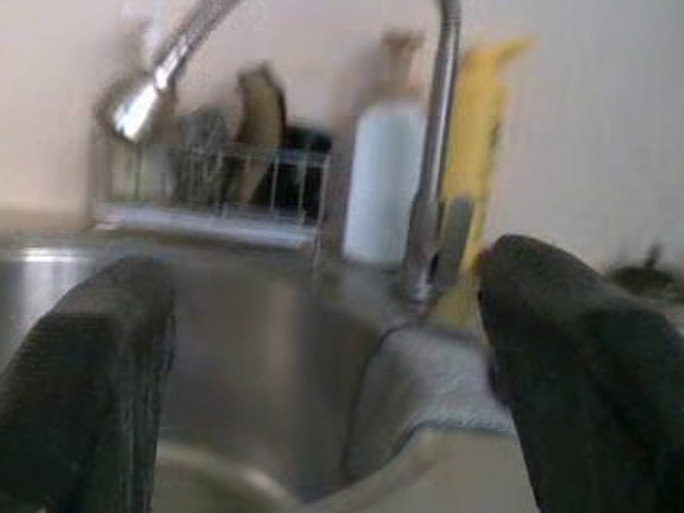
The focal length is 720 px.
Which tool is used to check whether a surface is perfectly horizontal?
A spirit level

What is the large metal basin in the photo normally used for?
Washing dishes

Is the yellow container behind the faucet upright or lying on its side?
Upright

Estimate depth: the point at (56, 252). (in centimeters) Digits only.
54.3

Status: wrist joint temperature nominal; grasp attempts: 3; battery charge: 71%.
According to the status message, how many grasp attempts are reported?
3 attempts

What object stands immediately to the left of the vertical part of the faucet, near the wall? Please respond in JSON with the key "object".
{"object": "white bottle"}

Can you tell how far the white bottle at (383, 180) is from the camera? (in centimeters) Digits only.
57.6

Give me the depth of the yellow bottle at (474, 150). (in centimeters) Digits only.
56.2

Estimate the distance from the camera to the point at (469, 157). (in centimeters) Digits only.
56.0

